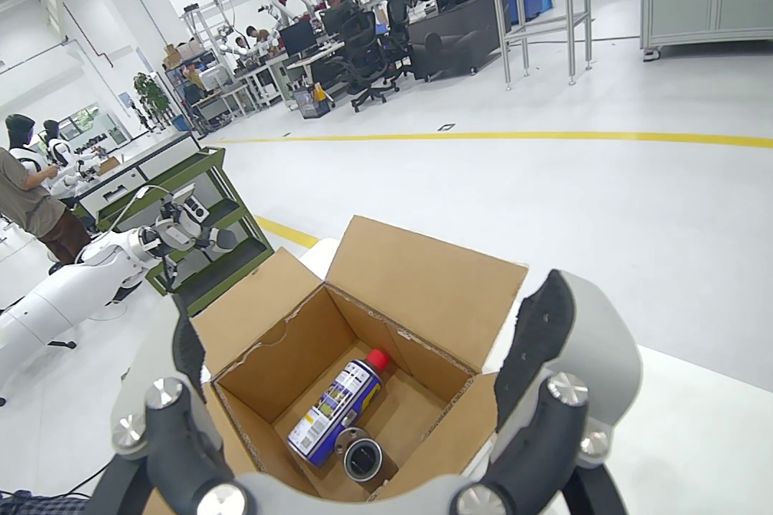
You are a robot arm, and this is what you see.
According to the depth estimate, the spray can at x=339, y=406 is 497 millimetres from the camera.
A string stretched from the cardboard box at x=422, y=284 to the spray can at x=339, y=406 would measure 220 millimetres.
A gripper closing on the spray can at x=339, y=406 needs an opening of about 64 millimetres.
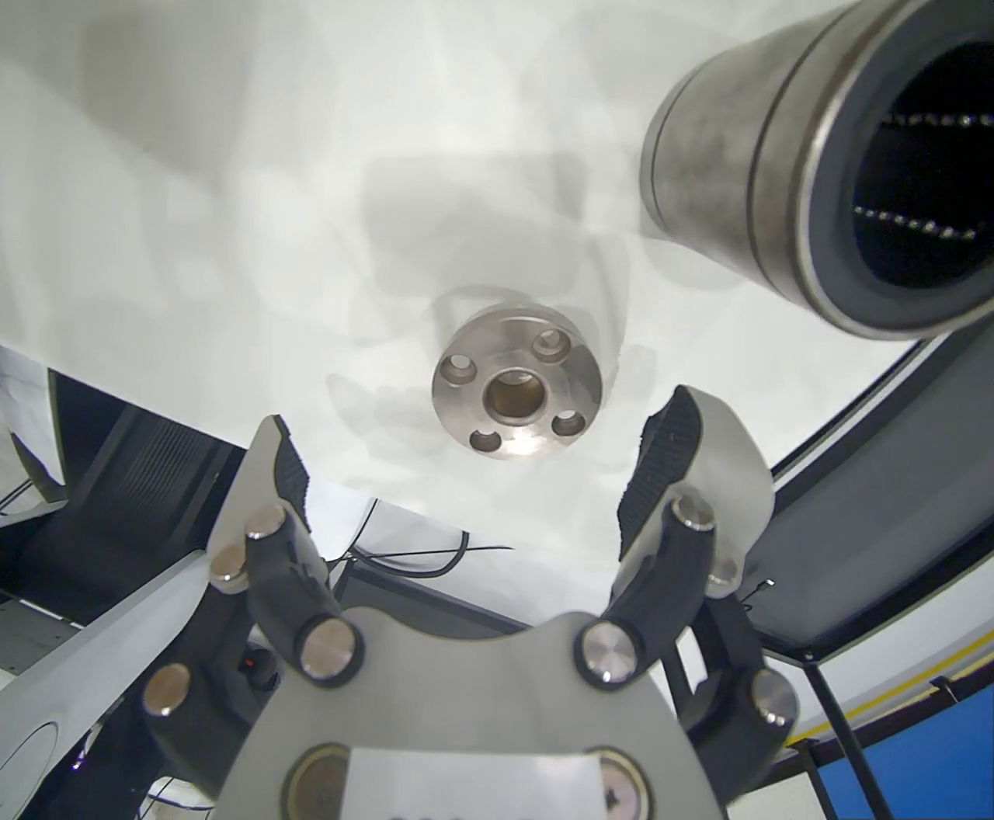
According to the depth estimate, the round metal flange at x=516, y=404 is 120 millimetres from the camera.
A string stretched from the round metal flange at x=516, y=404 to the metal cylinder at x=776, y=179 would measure 85 millimetres.
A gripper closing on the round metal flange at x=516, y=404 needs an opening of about 52 millimetres.
